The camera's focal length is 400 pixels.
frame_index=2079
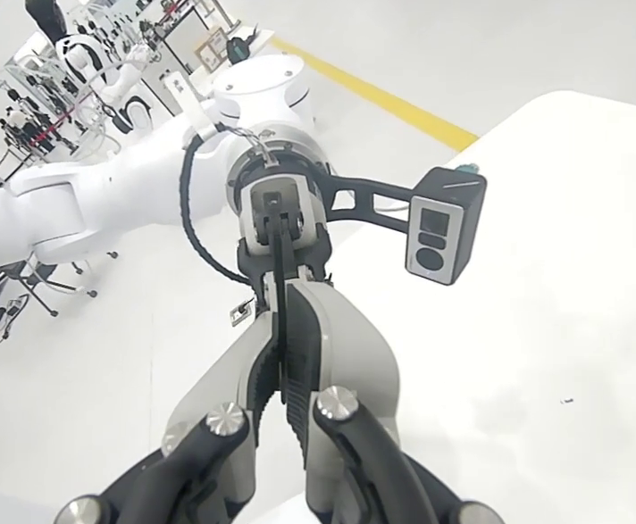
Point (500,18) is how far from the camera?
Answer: ~2.44 m.
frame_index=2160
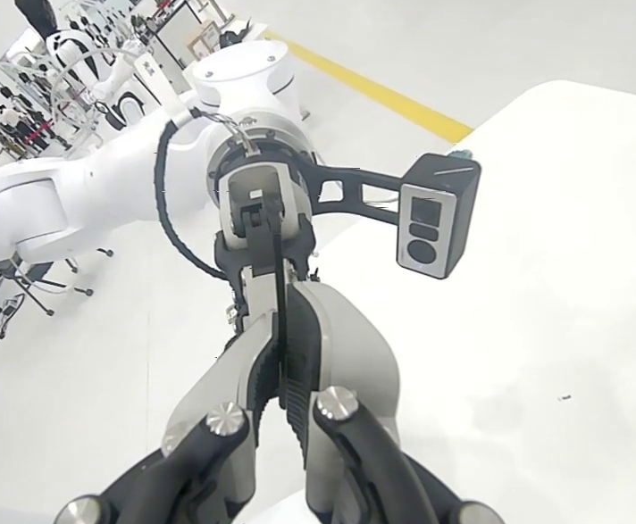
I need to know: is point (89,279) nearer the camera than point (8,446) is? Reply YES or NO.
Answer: NO.
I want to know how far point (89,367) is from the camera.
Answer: ~2.36 m.
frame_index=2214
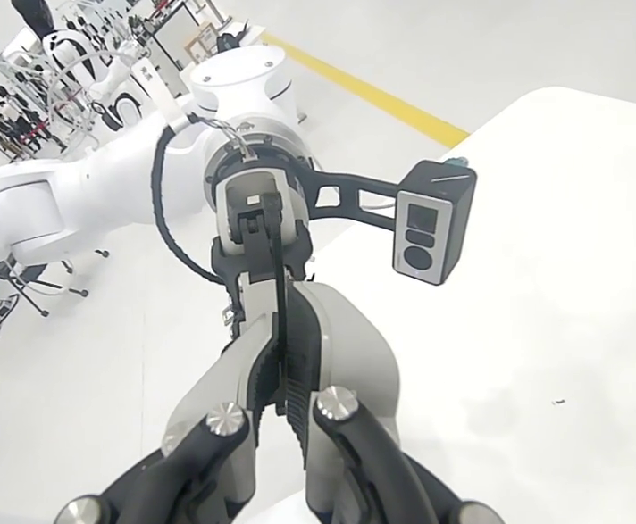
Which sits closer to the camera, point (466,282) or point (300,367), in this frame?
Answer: Point (300,367).
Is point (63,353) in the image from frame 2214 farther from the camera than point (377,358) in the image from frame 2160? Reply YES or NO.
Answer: YES.
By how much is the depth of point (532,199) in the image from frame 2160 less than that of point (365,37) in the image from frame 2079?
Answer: 2.69 m.
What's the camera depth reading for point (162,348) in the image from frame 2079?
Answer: ~2.11 m.
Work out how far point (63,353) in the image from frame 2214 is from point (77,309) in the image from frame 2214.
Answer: ~0.46 m.
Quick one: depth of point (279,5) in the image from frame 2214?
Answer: ~4.91 m.
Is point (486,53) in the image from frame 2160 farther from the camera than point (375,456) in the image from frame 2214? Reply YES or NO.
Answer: YES.
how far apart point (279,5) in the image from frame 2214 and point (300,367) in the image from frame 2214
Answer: ~5.63 m.
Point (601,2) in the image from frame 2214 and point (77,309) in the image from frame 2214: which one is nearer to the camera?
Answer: Point (601,2) in the image from frame 2214.
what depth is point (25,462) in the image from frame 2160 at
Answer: ~2.05 m.
